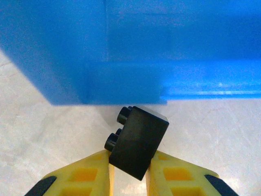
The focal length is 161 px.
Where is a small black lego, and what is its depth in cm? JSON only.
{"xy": [138, 141], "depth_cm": 7.7}
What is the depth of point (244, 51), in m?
0.107
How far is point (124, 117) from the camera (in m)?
0.080
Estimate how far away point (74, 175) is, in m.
0.068
